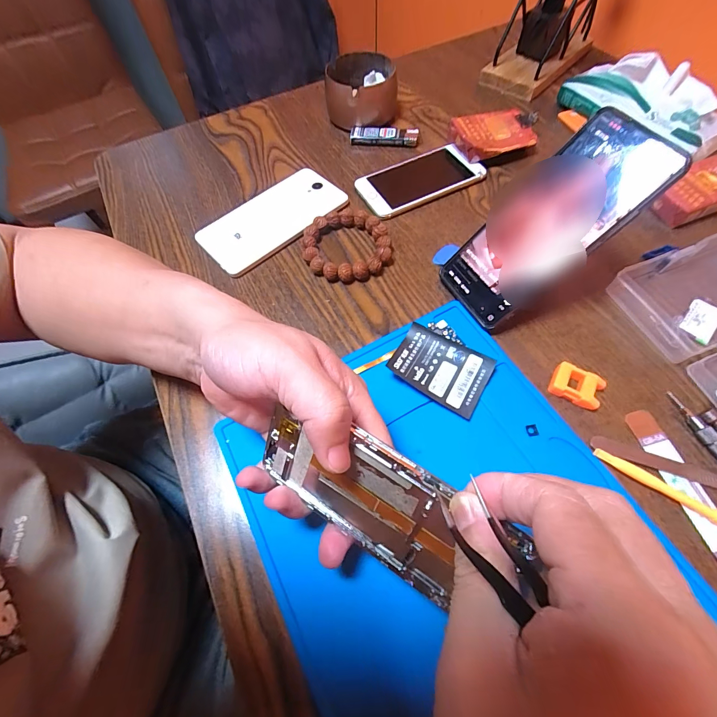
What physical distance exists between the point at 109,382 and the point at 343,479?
0.52 meters

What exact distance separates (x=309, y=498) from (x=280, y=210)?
0.994 feet

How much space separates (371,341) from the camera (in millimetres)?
300

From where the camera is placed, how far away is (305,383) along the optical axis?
0.512 feet

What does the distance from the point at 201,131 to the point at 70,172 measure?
1.02 metres

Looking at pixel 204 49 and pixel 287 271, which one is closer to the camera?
pixel 287 271

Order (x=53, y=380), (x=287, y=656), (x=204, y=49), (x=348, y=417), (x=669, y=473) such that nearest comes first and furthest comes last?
(x=348, y=417)
(x=287, y=656)
(x=669, y=473)
(x=53, y=380)
(x=204, y=49)

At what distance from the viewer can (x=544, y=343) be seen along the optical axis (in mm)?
293

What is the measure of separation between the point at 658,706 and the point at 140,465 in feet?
1.72

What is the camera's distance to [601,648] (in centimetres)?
8.2

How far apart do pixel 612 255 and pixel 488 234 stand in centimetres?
15.0

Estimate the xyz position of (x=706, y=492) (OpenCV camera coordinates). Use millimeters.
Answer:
(233, 90, 235)

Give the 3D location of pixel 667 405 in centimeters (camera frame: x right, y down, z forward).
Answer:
(23.1, 3.5, 26.2)

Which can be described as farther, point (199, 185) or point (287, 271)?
point (199, 185)

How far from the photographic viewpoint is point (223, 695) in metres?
0.36

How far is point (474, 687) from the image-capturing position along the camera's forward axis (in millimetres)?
99

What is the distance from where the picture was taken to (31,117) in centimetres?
104.1

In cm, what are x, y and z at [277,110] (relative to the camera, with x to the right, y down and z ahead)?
(-10.7, -33.0, 46.8)

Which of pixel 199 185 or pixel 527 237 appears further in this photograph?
pixel 199 185

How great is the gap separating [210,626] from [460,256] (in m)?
0.47

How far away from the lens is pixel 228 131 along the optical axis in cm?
45.4

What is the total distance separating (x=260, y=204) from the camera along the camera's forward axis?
37.7cm

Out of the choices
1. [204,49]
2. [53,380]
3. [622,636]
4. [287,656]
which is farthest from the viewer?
[204,49]
